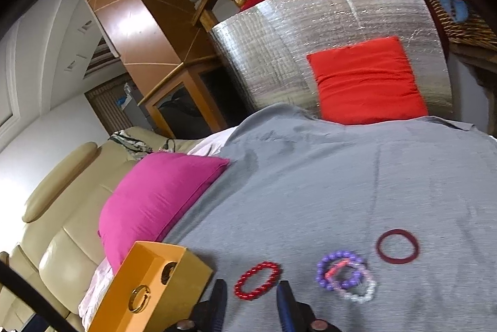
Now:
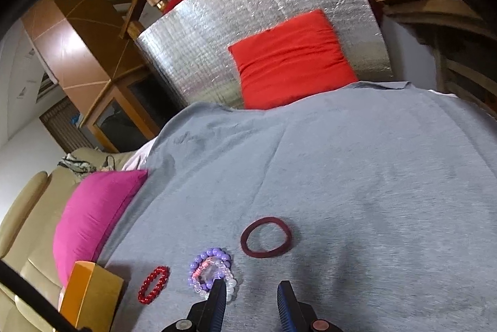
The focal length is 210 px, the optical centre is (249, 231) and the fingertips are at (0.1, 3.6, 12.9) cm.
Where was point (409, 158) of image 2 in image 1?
[486, 198]
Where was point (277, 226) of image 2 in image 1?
[404, 238]
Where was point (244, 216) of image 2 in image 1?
[370, 225]
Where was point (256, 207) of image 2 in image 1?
[379, 218]
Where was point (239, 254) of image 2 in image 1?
[374, 259]
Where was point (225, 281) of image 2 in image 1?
[363, 282]
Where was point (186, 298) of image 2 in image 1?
[317, 298]
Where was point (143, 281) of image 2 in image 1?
[239, 274]
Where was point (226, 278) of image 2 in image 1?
[366, 279]
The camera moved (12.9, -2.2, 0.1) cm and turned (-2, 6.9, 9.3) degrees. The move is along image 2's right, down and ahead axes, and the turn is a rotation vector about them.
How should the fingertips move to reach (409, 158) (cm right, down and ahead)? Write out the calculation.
Match in image 1: (486, 198)
Lens distortion: too large to triangulate
Depth: about 19.0 cm
Right of the camera: about 19.6 cm
Down from the camera: about -8.9 cm
From the fingertips = (right, down, depth) - fingertips = (19.6, -8.9, 19.0) - (0.1, 3.6, 12.9) = (19.5, -12.5, 6.1) cm
Between the fingers? no
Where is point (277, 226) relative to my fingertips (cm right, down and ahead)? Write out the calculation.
Match in image 1: (404, 238)
Lens distortion: too large to triangulate
Depth: about 21.9 cm
Right of the camera = (x - centre x) * depth / focal length = (277 - 249) * 21.9 / 210 = 2.9 cm
Down from the camera = (y - centre y) * depth / focal length = (226 - 231) * 21.9 / 210 = -0.5 cm
From the fingertips = (right, down, depth) - fingertips = (2.9, -0.5, 21.9) - (0.1, 3.6, 12.9) = (2.8, -4.1, 9.0) cm
Between the fingers? no
